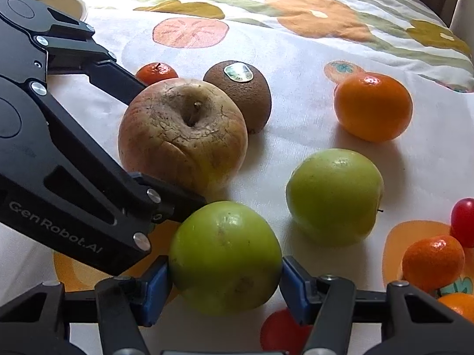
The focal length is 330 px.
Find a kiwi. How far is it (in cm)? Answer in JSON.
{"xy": [251, 95], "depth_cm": 21.4}
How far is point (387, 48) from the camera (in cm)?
68.2
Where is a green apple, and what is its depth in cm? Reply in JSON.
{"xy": [224, 253], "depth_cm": 11.7}
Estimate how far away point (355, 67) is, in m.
0.30
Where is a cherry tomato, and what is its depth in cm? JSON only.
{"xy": [470, 215], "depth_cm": 17.6}
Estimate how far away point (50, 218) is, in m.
0.09
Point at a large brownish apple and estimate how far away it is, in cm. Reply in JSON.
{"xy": [183, 132], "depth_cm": 15.7}
